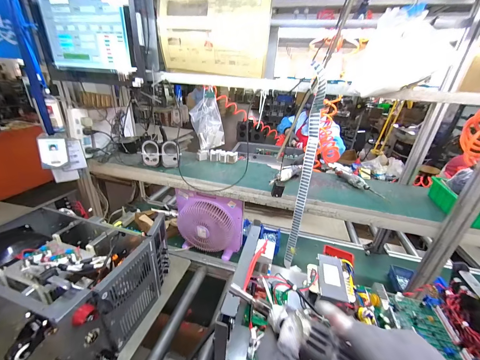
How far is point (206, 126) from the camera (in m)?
1.03
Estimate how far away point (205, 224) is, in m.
0.91
